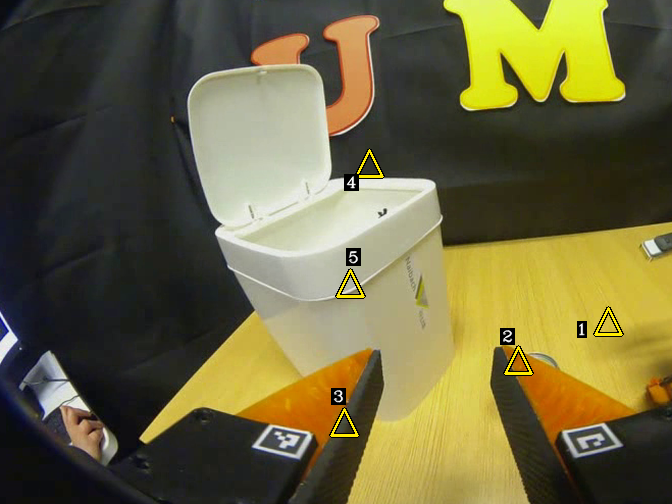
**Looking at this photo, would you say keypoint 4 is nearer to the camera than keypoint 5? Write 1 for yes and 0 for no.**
0

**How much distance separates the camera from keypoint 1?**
Its depth is about 33.8 centimeters.

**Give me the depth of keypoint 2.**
Depth: 11.5 centimeters.

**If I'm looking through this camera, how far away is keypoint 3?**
9.3 centimeters or so.

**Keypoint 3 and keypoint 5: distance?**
Approximately 15.4 centimeters.

